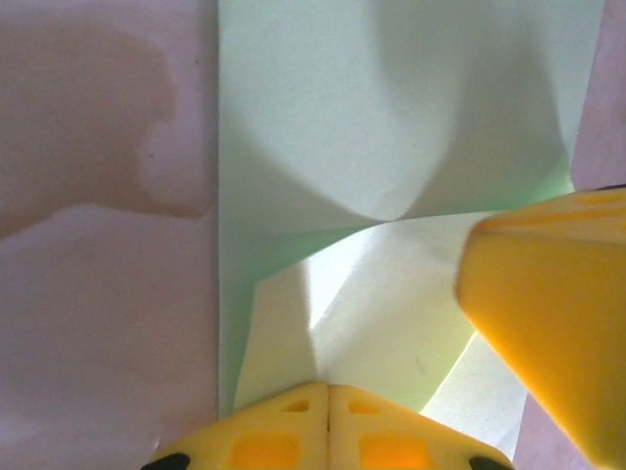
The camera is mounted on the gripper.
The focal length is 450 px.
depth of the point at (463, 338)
~4.5in.

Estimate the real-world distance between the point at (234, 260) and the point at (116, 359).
~0.9in.

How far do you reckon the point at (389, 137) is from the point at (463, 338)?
~2.3in.

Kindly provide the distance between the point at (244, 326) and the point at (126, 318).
~0.8in.

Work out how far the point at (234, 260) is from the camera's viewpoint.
~3.0in.

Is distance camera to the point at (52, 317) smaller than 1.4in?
No.

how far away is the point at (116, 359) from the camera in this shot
~2.7in.

